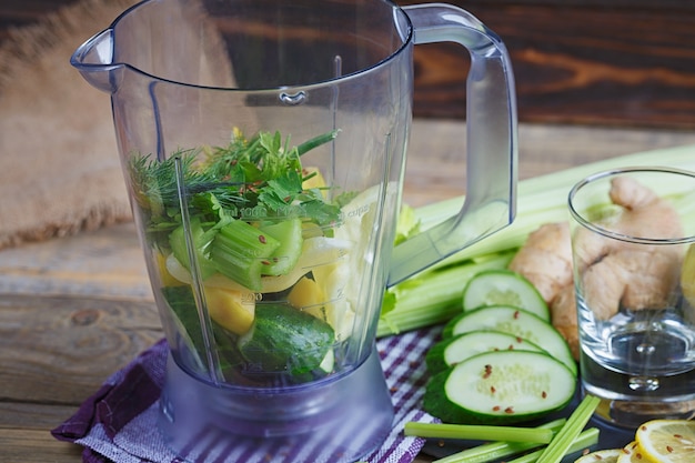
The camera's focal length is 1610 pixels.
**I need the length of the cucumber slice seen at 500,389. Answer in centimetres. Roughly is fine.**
I'd guess 7 cm.

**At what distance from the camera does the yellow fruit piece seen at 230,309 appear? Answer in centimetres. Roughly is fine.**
70 cm.

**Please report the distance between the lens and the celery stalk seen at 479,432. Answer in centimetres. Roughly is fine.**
About 73 cm.

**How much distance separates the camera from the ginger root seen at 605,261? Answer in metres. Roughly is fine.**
It's about 0.74 m away.

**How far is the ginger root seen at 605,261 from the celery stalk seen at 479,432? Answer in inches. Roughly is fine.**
Straight line: 4 in.

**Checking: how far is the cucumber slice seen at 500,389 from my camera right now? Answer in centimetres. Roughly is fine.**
Somewhere near 75 cm.

